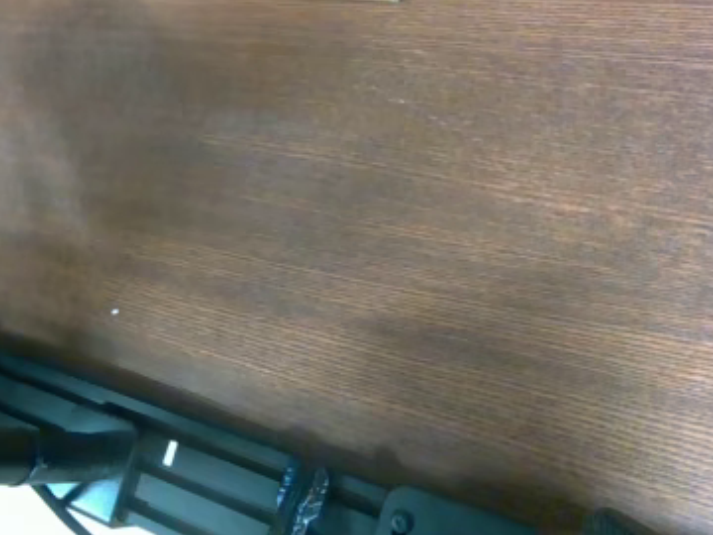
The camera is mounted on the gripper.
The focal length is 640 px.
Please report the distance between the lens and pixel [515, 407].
29.2 centimetres
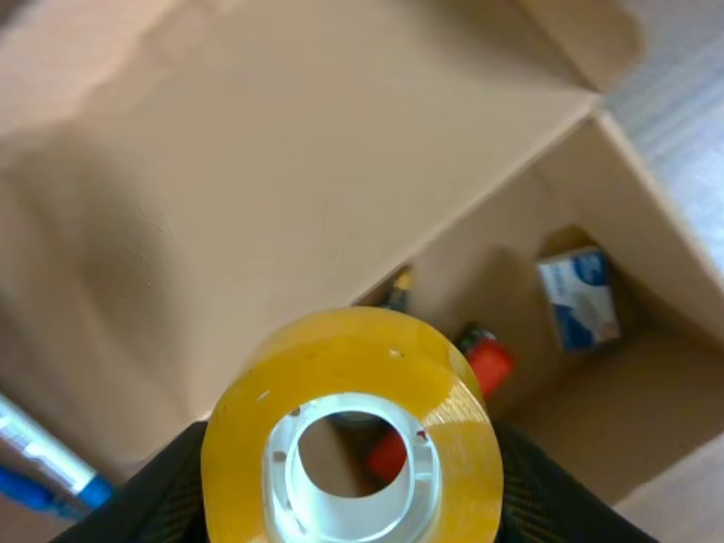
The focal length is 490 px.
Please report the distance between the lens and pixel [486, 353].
24.5 centimetres
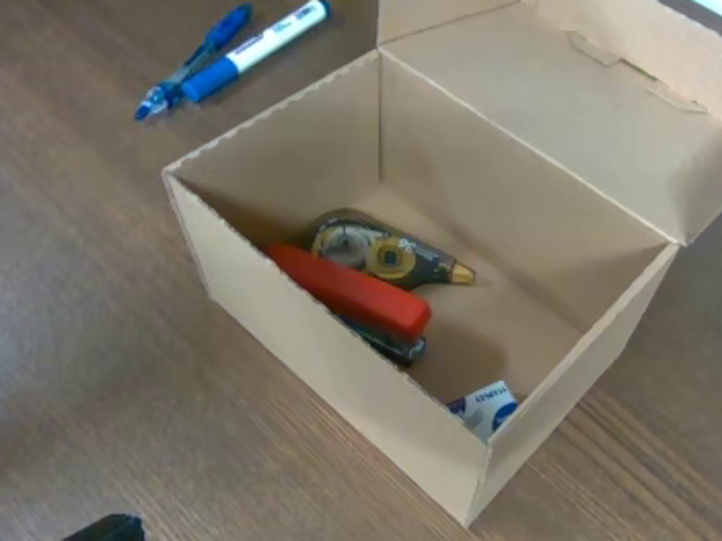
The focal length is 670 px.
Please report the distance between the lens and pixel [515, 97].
35.0 centimetres
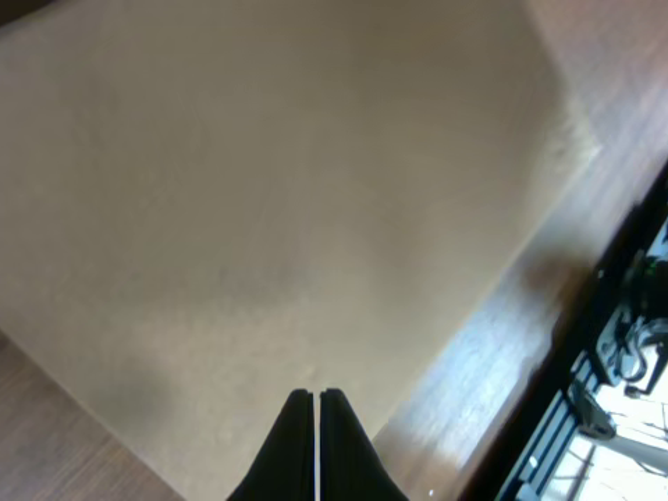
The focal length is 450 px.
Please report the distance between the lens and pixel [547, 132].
38.0 centimetres
